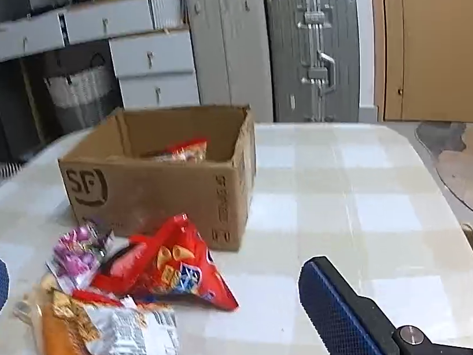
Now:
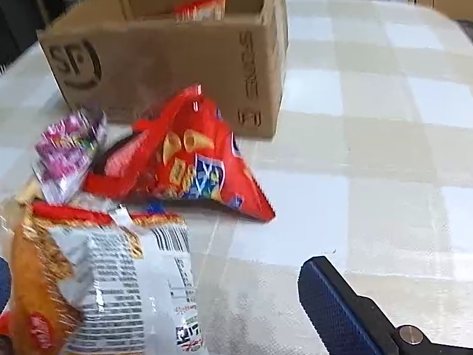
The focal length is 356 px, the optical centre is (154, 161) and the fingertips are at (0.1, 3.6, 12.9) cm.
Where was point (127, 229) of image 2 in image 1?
[135, 310]
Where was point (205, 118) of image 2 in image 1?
[188, 237]
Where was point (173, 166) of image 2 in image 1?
[164, 270]
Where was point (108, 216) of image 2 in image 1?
[119, 301]
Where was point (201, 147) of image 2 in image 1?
[185, 257]
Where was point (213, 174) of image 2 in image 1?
[193, 276]
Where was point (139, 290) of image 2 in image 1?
[145, 346]
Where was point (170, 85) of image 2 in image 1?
[161, 211]
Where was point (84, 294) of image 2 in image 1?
[109, 347]
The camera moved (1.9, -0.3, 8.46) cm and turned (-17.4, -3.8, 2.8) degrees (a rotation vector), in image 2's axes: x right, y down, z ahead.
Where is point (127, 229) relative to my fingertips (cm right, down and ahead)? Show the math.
Same point in image 1: (135, 310)
Lens distortion: large, but it has little effect on this depth
Without the rotation = (135, 310) rotated by (17.4, 3.8, -2.8) degrees = (164, 194)
Disparity in x = 164 - 127 = 37 px
Pixels from centre = 164 - 154 = 10 px
Depth = (focal length × move right - pixels from centre × move ahead) / disparity = (356 × 1.9 - 10 × 8.46) / 37 = (676.4 - 84.6) / 37 = 591.8 / 37 = 16.0 cm
Right of the camera = (x - centre x) × depth / focal length = (127 - 154) × 16.0 / 356 = -1.2 cm
Down from the camera = (y - centre y) × depth / focal length = (229 - 161) × 16.0 / 356 = 3.1 cm
From the fingertips = (right, down, depth) - fingertips = (-1.2, 3.1, 16.0) - (0.1, 3.6, 12.9) = (-1.3, -0.5, 3.1) cm
If I closed now, would that point be between the fingertips? no
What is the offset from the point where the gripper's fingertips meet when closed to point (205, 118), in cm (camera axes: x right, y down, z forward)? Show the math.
Same point in image 1: (188, 237)
Lens distortion: small
Without the rotation = (188, 237) rotated by (17.4, 3.8, -2.8) degrees = (212, 126)
Disparity in y = 126 - 118 = 8 px, too small to triangulate
Depth by eye ≈ 20.0 cm
Right of the camera = (x - centre x) × depth / focal length = (205 - 154) × 20.0 / 356 = 2.9 cm
Down from the camera = (y - centre y) × depth / focal length = (118 - 161) × 20.0 / 356 = -2.4 cm
From the fingertips = (right, down, depth) - fingertips = (2.9, -2.4, 20.0) - (0.1, 3.6, 12.9) = (2.8, -6.0, 7.1) cm
If I closed now, would that point be between the fingertips? no
